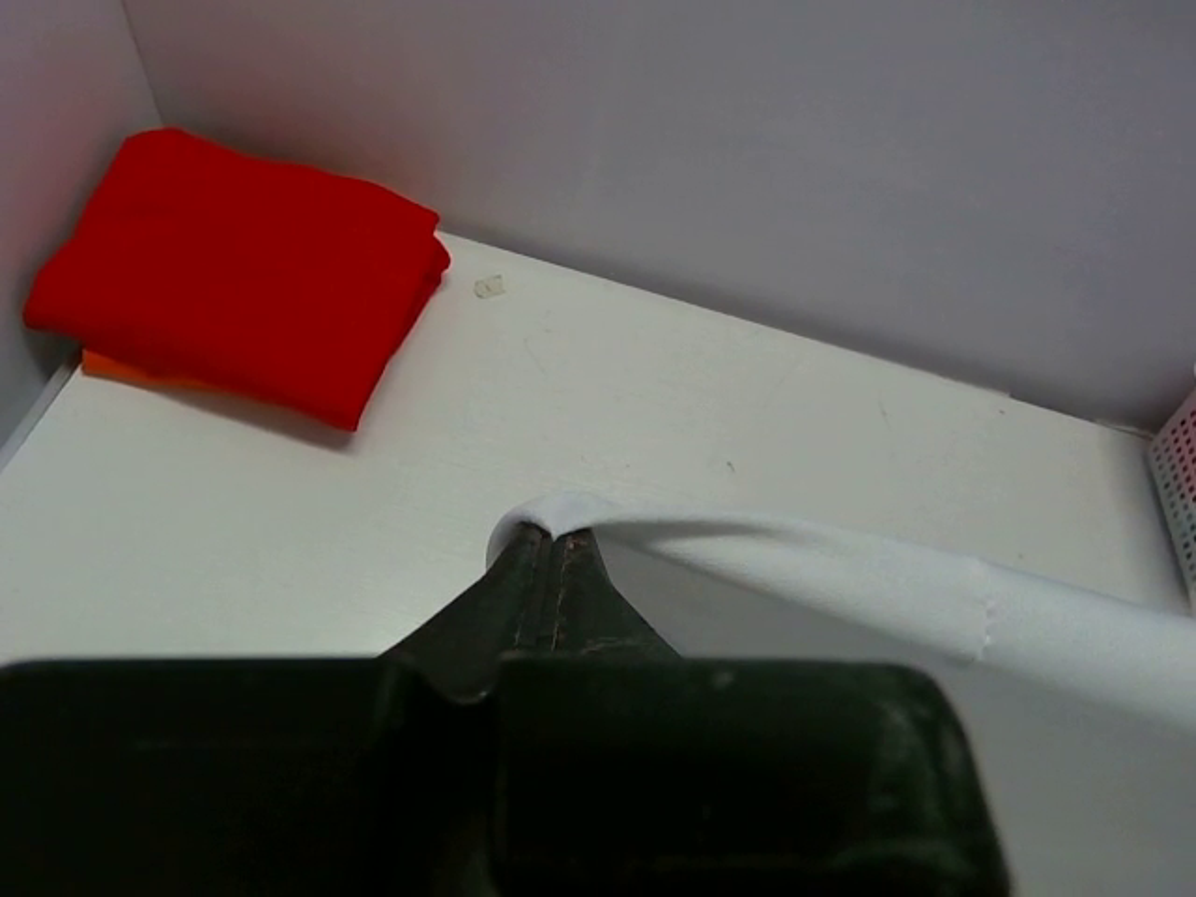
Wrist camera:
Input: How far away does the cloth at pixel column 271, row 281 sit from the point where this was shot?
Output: about 54.3 cm
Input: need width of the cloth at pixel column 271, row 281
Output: about 25.4 cm
